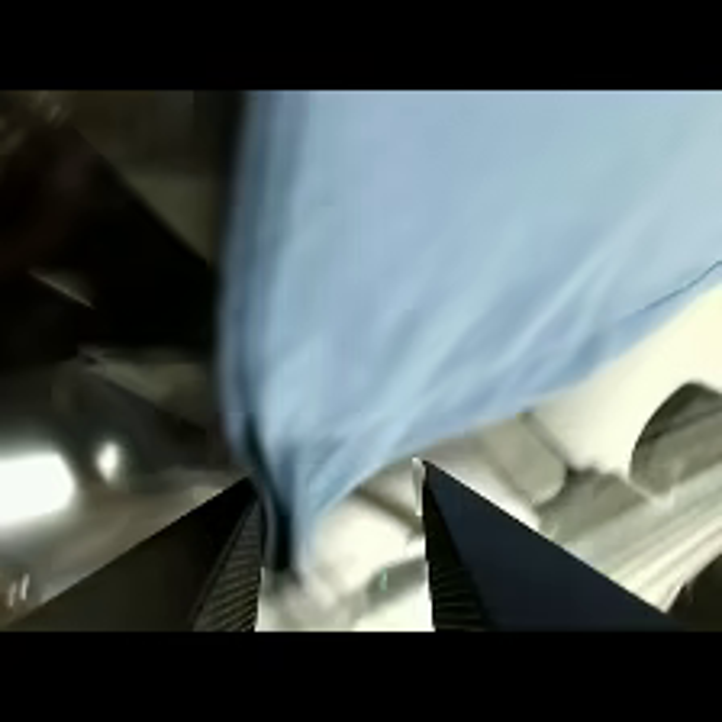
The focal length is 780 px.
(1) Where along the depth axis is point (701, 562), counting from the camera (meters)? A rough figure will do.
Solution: 0.59 m
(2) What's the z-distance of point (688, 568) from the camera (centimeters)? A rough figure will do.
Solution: 59 cm
